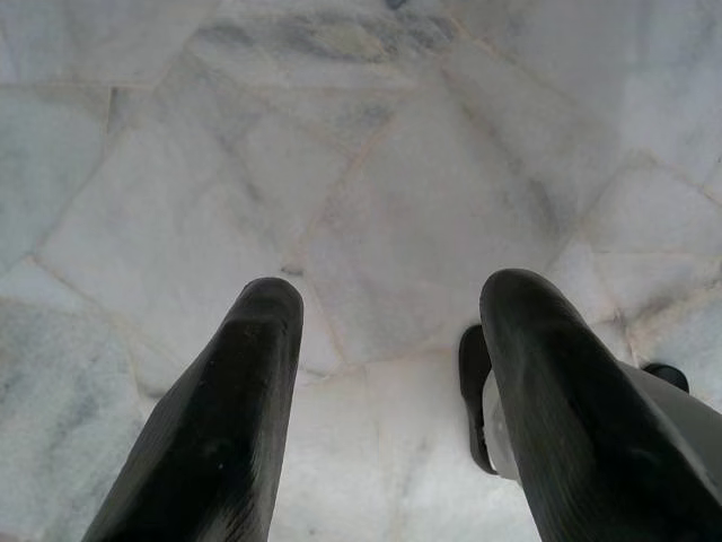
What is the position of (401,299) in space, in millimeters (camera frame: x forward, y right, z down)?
(639, 51, 40)

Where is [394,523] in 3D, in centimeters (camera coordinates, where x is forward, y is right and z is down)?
(62.2, 4.1, 34.0)

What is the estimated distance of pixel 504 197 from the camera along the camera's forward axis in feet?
2.12

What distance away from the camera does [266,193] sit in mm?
661

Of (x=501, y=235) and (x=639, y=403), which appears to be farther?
(x=501, y=235)

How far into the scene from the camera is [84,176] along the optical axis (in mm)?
679

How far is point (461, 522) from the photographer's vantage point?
2.025 feet

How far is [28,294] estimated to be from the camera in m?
0.67

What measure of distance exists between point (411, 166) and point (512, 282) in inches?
22.74

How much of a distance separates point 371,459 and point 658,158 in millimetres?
579

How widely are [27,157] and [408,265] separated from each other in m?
0.59

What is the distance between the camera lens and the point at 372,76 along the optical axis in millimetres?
668

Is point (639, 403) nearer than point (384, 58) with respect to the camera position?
Yes

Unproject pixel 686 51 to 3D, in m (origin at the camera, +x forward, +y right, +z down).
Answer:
(0.660, 0.463, -0.316)

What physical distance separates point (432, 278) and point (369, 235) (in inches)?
4.18

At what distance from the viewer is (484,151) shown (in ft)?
2.14

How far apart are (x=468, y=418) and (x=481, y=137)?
39.2 cm

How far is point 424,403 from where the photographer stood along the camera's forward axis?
24.73 inches

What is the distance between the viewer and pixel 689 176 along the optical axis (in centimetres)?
64.2

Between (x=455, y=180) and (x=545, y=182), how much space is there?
0.415 feet

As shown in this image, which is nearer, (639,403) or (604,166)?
(639,403)
